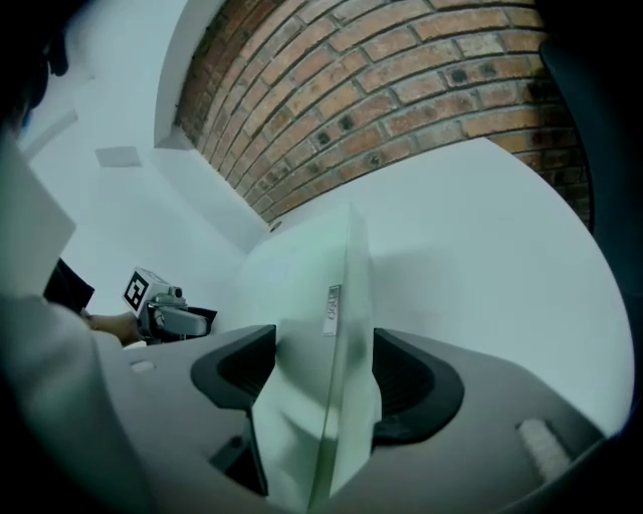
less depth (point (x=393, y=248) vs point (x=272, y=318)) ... Point (x=272, y=318).
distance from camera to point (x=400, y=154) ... 324 millimetres.
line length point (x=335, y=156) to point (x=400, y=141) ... 182 millimetres.
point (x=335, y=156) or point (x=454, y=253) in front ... Point (x=454, y=253).
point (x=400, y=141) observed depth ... 299 millimetres.
